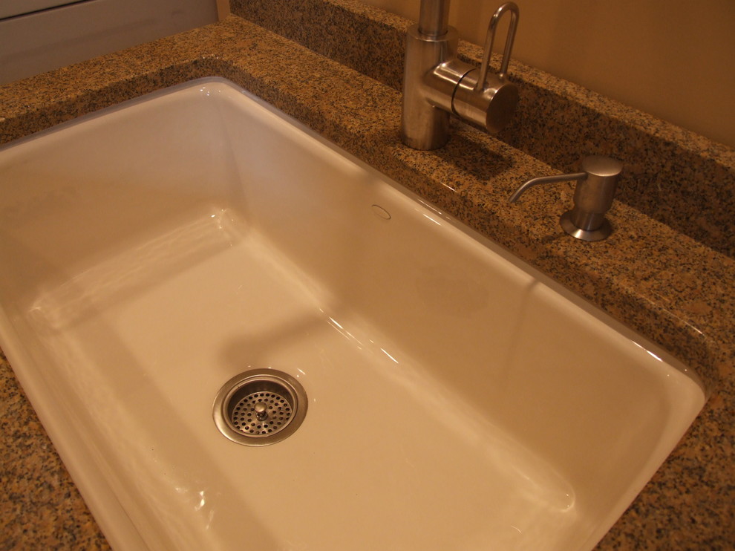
(1) Farther one, the faucet base at (x=423, y=95) or the stainless steel drain strainer at (x=260, y=407)?
Solution: the stainless steel drain strainer
(2) Give me the width of the stainless steel drain strainer at (x=260, y=407), please.
Solution: about 11 cm
(3) Teleop here, how wide is the faucet base at (x=423, y=95) so I can set the jaws?
Solution: about 5 cm
(4) Measure how far the stainless steel drain strainer at (x=260, y=407) and the faucet base at (x=423, y=95) are from each other.
Solution: about 41 cm
